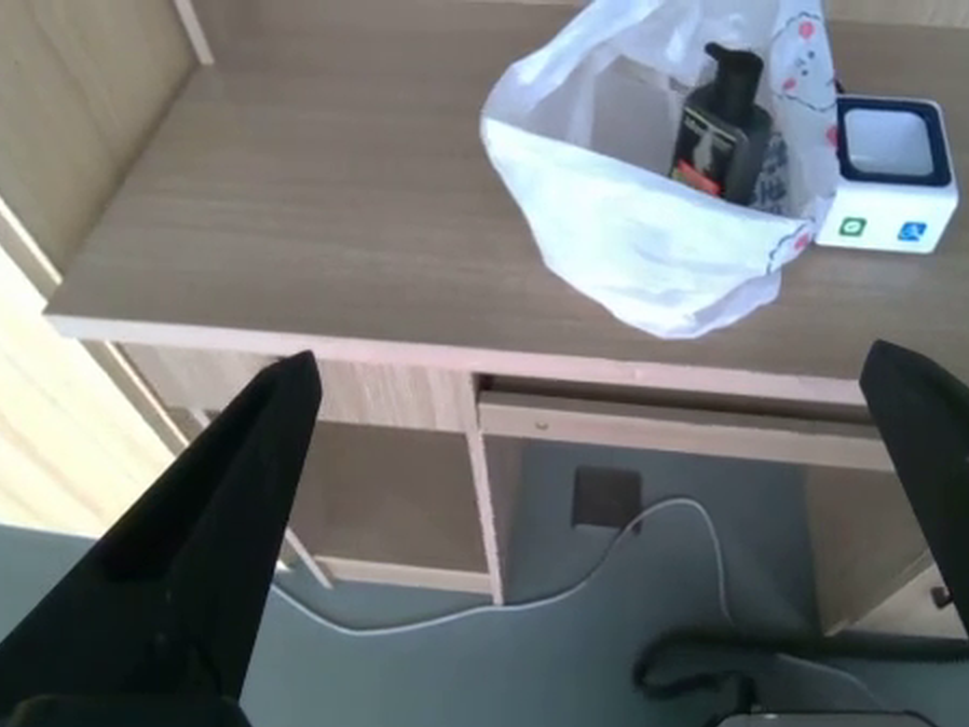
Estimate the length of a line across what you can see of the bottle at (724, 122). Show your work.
True span ≈ 6.4 cm
Opposite edges: (682, 111), (770, 135)
Span in pixels = √((770 - 682)² + (135 - 111)²) = 91 px
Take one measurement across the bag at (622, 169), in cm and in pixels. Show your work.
True span ≈ 24.4 cm
Opposite edges: (497, 169), (836, 169)
Span in pixels = 836 - 497 = 339 px
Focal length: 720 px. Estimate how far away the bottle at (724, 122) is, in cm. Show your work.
Depth = focal length × true span / span in pixels = 720 × 6.4 / 91 = 50.6 cm
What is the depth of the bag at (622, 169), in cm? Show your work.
Depth = focal length × true span / span in pixels = 720 × 24.4 / 339 = 51.8 cm
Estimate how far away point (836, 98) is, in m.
0.544
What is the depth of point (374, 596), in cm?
112.7
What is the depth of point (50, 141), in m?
0.550
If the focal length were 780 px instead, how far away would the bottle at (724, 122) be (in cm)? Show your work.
Depth = focal length × true span / span in pixels = 780 × 6.4 / 91 = 54.9 cm
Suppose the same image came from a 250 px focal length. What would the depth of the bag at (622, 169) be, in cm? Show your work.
Depth = focal length × true span / span in pixels = 250 × 24.4 / 339 = 18.0 cm
